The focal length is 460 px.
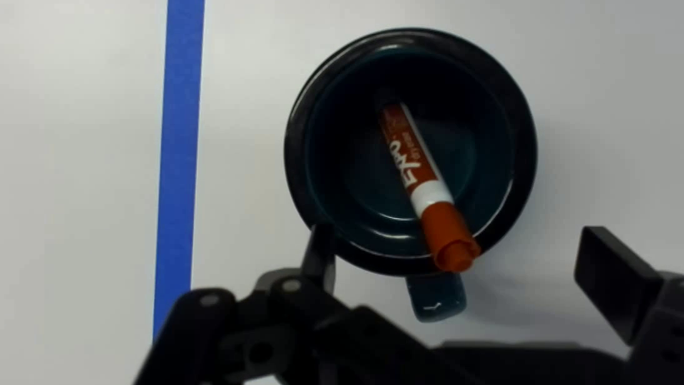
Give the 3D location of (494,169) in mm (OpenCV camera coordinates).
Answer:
(71, -11, 210)

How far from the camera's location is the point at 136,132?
0.294 meters

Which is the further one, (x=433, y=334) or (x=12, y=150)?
(x=12, y=150)

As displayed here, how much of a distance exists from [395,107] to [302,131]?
0.066 m

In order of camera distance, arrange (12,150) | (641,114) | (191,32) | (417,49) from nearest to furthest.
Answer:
(417,49) < (641,114) < (191,32) < (12,150)

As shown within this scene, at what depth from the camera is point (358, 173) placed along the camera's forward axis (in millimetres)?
265

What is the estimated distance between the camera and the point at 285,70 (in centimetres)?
27.8

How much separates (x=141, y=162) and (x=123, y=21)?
87 mm

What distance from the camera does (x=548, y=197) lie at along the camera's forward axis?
0.264 m

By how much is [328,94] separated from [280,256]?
13.1 cm

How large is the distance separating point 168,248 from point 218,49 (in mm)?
127

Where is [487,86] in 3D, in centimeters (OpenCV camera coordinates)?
(5.7, -4.2, 17.8)

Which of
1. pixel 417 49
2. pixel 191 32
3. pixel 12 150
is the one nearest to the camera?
pixel 417 49

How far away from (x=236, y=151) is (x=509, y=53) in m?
0.172

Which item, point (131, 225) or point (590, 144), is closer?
point (590, 144)

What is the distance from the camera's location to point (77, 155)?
300 mm

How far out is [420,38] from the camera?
0.588ft

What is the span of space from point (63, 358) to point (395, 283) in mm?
224

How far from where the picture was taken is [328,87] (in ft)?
0.614

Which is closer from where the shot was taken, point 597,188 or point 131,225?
point 597,188

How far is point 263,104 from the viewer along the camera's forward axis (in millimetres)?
282

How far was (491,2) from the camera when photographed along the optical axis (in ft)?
0.850

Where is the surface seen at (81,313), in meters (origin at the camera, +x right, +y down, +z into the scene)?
(-0.169, 0.079, 0.309)
